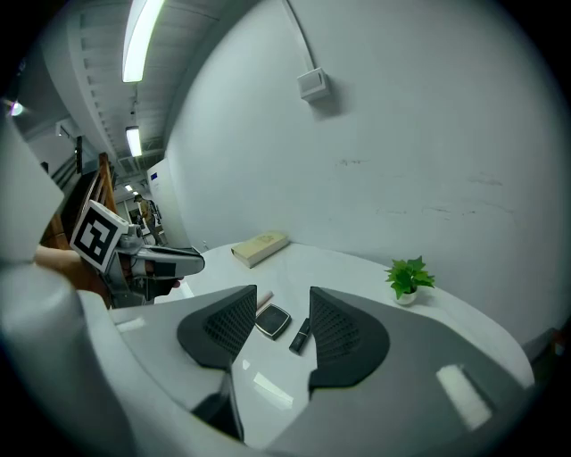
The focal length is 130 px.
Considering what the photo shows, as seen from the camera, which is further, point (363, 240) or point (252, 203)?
point (252, 203)

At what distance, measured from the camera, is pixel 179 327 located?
0.039 meters

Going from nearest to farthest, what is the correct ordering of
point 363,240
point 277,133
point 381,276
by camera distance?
point 381,276 → point 363,240 → point 277,133

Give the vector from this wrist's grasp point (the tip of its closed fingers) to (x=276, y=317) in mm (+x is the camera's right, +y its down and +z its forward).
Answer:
(-15, 149, 155)

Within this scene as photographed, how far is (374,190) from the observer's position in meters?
0.354

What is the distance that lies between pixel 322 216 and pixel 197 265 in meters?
0.424

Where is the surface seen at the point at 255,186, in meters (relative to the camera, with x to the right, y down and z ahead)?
(-0.155, -0.194, 0.665)

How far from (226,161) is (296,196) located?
55.0 centimetres

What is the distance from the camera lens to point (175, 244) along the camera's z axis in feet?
9.395

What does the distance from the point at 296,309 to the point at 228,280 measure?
10.33 inches

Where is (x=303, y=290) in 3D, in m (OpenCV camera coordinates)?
(0.049, 0.181, 0.350)

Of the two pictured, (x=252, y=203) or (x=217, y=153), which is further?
(x=217, y=153)

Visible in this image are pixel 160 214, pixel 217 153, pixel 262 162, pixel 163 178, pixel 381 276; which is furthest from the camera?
pixel 160 214

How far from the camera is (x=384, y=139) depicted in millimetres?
286

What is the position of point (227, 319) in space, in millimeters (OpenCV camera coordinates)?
(-33, 53, 63)

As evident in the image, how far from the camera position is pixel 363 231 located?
16.29 inches

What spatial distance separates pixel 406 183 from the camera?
0.291 meters

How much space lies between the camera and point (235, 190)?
2.586 feet

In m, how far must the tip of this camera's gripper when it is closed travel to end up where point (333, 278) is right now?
0.320

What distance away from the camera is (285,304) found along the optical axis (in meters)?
0.313

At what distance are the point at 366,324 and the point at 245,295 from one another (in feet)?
0.239

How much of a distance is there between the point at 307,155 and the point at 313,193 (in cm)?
13.6

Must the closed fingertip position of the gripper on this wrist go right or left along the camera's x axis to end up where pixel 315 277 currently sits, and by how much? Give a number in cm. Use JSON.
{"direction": "right", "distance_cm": 9.7}

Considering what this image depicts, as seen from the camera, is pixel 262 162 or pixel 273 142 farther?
pixel 262 162

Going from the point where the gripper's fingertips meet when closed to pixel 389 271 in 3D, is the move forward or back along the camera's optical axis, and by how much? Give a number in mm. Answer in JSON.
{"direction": "forward", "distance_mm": 149}

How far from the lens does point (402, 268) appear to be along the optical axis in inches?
9.26

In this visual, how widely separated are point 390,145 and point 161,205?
4075 mm
